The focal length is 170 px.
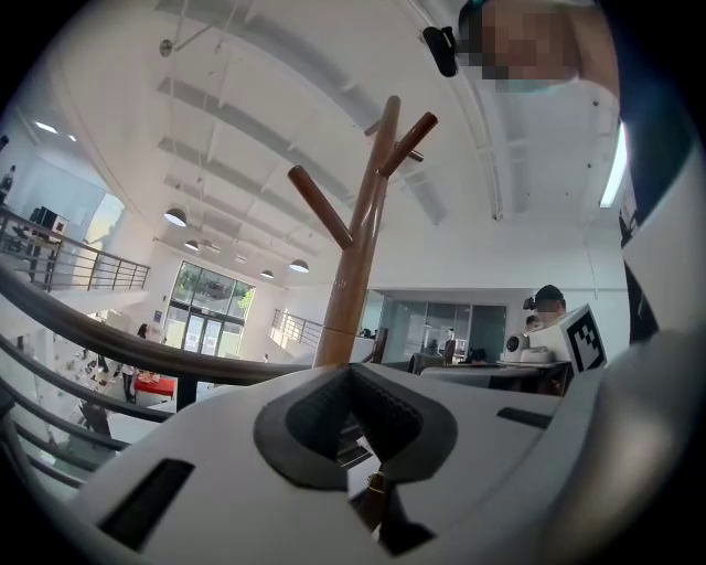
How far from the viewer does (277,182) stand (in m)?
3.241

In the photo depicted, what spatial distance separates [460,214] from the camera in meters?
2.772

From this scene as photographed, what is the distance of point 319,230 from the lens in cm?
457.6

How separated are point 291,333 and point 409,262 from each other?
187.57 inches

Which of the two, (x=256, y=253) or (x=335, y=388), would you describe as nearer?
(x=335, y=388)

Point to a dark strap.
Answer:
(375, 502)

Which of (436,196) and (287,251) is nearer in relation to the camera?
(436,196)

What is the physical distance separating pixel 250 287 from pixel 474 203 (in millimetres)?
7202

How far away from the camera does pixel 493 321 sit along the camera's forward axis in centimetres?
330.9

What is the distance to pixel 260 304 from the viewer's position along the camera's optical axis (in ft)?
19.314

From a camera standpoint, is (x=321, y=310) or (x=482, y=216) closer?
(x=482, y=216)

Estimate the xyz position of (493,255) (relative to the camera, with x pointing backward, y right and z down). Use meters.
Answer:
(-2.424, 2.548, -0.487)

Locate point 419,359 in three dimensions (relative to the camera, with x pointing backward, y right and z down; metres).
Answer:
(-0.143, 0.065, 0.073)

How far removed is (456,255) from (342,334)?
11.461 ft

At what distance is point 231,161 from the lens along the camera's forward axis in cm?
261.9

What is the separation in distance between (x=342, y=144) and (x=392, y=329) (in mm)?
5032

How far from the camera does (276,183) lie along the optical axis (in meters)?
3.275

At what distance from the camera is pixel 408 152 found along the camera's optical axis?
154 mm
